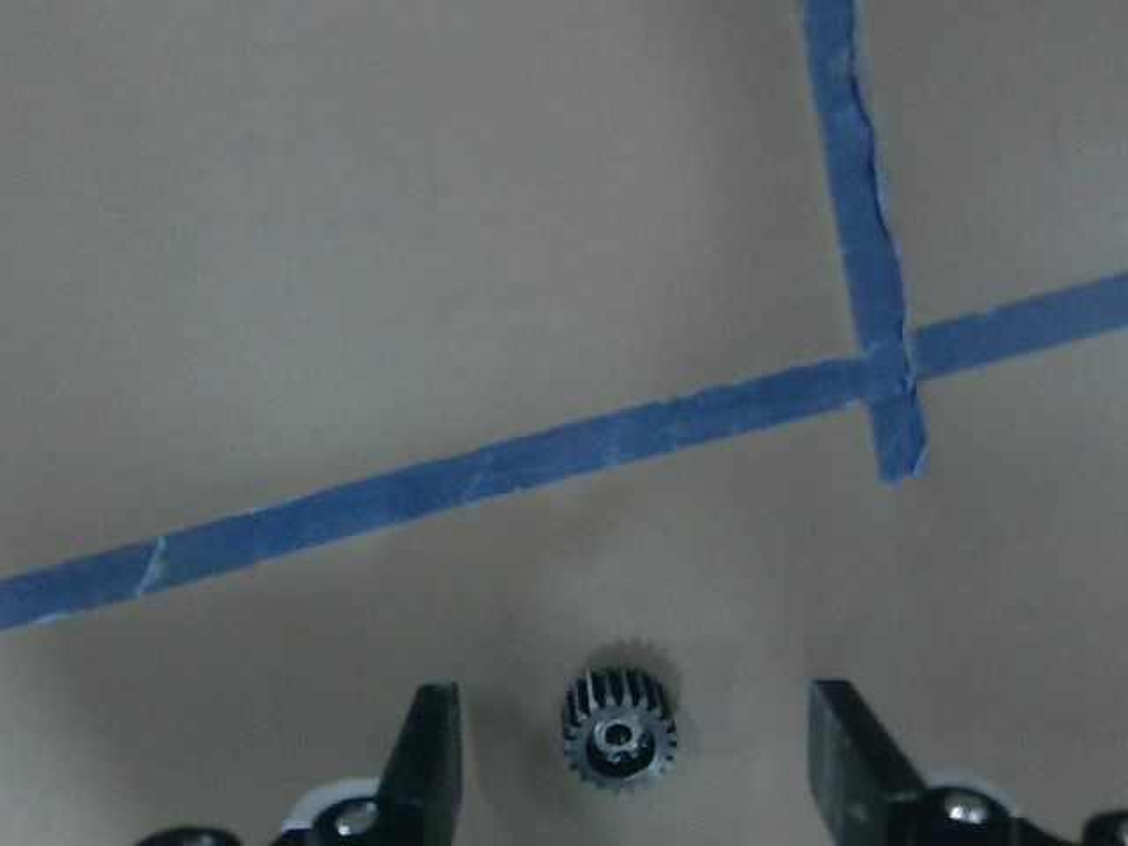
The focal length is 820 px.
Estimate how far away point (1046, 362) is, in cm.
15.1
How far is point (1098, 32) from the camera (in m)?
0.137
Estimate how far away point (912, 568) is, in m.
0.159
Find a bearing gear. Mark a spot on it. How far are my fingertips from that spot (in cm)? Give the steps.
Where the fingertips would meet: pixel (632, 719), depth ≈ 16.0 cm
Bearing gear: pixel (621, 732), depth ≈ 16.2 cm
Ahead = object depth - fingertip depth = 16.2 - 16.0 = 0.2 cm
Right of the fingertips ≈ -0.2 cm
Down from the fingertips ≈ 0.3 cm
Straight-line distance = √(ahead² + right² + down²) = √(0.2² + (-0.2)² + 0.3²) = 0.4 cm
